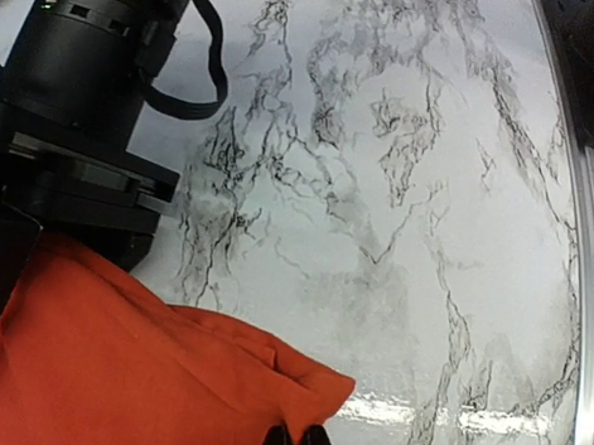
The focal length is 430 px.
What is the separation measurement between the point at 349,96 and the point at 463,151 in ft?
0.238

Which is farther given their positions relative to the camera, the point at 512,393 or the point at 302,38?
the point at 302,38

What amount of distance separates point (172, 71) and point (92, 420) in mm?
188

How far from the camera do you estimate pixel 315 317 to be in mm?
187

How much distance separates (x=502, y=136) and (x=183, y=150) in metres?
0.187

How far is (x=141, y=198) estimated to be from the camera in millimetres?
156

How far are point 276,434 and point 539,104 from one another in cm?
27.3

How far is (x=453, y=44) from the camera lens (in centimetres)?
26.4

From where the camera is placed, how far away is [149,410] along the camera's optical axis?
0.143m

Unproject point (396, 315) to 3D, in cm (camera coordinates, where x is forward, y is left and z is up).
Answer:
(19.0, -4.6, -4.3)

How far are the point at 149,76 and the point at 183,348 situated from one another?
0.100 m

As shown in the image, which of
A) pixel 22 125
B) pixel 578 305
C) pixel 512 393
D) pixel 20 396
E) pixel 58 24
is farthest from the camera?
pixel 578 305

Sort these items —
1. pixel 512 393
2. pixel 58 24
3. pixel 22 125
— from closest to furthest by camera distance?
pixel 22 125 → pixel 58 24 → pixel 512 393

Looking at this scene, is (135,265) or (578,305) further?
(578,305)

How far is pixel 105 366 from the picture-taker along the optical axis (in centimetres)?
14.7

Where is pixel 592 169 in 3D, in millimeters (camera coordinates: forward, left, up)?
(240, -200, 36)

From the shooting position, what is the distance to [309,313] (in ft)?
0.614

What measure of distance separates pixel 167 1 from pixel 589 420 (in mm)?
280

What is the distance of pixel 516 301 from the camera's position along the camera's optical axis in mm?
199

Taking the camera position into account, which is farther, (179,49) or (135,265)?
(179,49)

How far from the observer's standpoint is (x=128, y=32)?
12.2cm

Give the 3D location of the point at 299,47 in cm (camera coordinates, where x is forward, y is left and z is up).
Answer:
(24.5, -0.2, 10.7)

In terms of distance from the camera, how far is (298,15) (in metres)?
0.257
